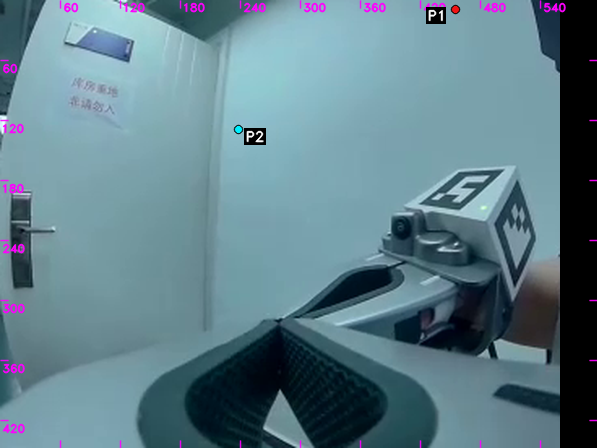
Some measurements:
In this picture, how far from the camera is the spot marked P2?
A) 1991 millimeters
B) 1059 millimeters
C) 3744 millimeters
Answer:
B)
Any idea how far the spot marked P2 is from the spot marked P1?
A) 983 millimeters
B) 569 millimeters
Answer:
A)
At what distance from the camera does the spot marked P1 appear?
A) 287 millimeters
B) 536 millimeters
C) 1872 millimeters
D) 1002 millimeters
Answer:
B)
